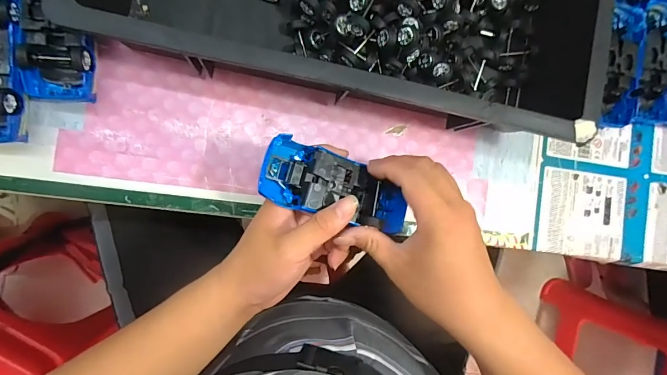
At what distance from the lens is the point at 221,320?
0.993 ft

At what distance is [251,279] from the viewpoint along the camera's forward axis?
11.34 inches

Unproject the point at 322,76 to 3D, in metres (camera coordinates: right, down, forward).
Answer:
(-0.009, -0.088, 0.302)

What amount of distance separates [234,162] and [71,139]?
15.0cm

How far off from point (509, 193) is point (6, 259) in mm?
765

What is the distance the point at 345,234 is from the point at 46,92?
297mm

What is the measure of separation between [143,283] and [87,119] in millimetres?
214

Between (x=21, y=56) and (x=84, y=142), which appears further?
(x=84, y=142)

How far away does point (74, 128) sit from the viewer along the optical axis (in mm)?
357

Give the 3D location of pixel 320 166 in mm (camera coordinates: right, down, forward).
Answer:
(-10, -17, 304)

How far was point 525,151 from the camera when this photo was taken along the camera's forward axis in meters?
0.429

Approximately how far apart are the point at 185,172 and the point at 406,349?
289 millimetres

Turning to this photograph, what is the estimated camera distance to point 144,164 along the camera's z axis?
1.193 ft

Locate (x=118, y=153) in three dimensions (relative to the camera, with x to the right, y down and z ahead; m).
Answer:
(-0.204, -0.032, 0.360)

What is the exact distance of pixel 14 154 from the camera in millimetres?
349

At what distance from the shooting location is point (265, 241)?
287 mm

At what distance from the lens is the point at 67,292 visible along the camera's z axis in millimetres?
1116

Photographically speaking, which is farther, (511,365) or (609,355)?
(609,355)

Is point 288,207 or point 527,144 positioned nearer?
point 288,207

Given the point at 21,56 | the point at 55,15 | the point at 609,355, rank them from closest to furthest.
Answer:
1. the point at 55,15
2. the point at 21,56
3. the point at 609,355

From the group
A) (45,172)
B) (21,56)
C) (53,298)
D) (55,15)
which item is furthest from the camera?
(53,298)

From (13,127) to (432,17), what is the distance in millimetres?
389

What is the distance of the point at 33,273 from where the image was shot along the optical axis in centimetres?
105.1
